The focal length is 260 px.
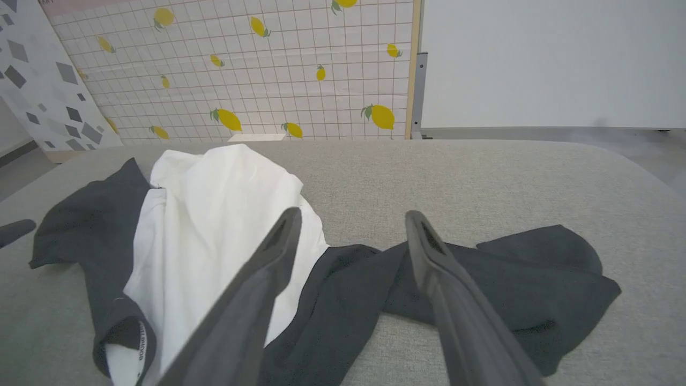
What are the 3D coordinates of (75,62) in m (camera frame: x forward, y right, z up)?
(0.942, -1.011, 0.486)

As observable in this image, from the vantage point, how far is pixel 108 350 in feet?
0.666

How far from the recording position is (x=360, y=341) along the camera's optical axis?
7.53 inches

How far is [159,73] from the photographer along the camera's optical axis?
0.936 metres

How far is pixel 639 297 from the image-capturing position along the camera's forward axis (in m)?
0.201

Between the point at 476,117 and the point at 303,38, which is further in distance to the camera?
the point at 476,117

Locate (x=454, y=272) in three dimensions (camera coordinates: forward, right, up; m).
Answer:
(0.079, 0.033, -0.024)

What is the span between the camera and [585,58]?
0.869 meters

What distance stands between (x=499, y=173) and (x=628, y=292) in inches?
6.94

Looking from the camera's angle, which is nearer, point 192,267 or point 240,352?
point 240,352

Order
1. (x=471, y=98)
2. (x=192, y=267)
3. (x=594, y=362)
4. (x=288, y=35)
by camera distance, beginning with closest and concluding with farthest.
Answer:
1. (x=594, y=362)
2. (x=192, y=267)
3. (x=288, y=35)
4. (x=471, y=98)

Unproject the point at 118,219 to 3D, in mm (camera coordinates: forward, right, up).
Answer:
(296, -259, -31)

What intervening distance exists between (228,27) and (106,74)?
557 mm

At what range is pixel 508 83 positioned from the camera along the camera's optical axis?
95.4 centimetres

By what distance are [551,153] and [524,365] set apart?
1.417ft

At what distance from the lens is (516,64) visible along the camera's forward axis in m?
0.911

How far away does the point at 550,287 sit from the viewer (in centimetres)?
20.1

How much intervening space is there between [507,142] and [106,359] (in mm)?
540

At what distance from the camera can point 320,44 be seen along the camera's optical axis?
81.4 centimetres

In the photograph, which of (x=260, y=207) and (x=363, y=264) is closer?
(x=363, y=264)

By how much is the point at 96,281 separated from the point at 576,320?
1.351ft

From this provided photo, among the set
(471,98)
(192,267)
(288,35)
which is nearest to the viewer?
(192,267)

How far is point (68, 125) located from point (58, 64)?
0.980 feet
